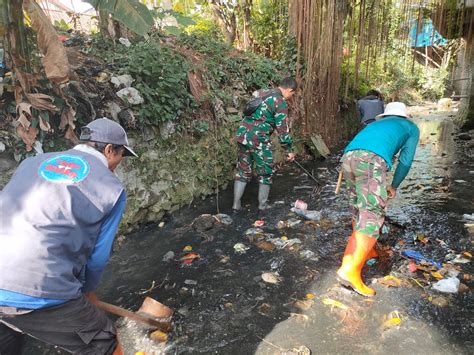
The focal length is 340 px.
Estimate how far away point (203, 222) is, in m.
4.238
